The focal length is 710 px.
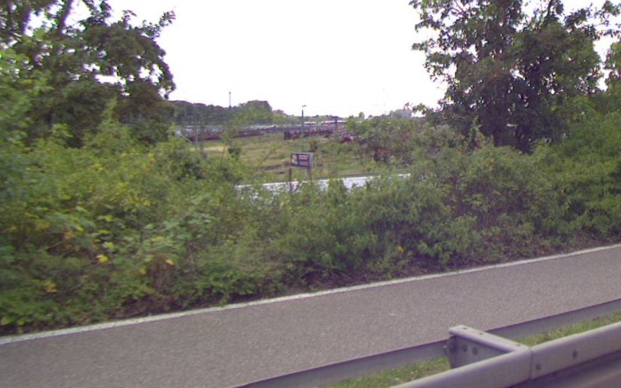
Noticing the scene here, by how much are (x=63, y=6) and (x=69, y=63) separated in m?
1.82

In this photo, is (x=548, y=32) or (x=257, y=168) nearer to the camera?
(x=257, y=168)

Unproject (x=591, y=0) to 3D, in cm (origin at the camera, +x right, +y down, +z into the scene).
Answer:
(527, -347, 1263)

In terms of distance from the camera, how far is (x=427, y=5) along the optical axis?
43.8ft

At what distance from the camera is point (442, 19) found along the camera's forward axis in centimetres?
1349

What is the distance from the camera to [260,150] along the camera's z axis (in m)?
8.25

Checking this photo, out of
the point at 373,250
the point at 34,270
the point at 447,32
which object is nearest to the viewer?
the point at 34,270

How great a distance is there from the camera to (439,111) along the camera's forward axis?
509 inches

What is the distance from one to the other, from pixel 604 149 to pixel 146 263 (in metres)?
8.09

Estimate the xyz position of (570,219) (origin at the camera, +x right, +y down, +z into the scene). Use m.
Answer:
(3.94, 0.38, 10.45)

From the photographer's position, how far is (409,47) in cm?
1175

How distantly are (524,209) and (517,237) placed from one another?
0.67 meters

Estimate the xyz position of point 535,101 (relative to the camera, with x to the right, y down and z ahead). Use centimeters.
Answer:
(421, -164, 1283)

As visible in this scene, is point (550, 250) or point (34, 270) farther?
point (550, 250)

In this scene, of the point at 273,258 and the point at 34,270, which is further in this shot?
the point at 273,258

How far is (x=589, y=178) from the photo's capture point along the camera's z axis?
983 cm

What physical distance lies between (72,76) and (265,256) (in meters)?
5.28

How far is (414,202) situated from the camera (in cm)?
771

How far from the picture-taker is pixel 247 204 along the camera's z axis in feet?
28.3

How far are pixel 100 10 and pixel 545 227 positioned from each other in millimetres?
8272

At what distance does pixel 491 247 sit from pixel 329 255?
246cm

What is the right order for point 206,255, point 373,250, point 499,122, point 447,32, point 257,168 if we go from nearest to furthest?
point 206,255 < point 373,250 < point 257,168 < point 499,122 < point 447,32

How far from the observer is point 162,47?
13.0 m
